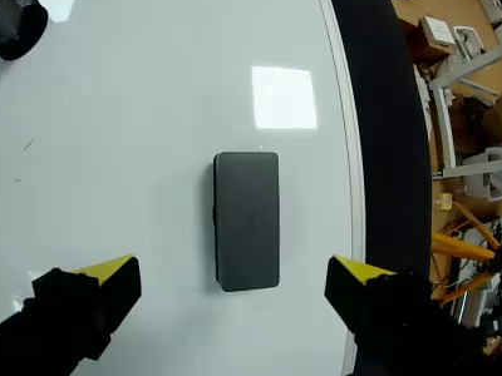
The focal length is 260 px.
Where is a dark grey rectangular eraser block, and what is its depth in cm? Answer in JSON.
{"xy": [246, 177], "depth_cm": 19.2}
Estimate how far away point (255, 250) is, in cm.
18.8
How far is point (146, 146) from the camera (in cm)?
23.0
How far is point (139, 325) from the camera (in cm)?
21.1
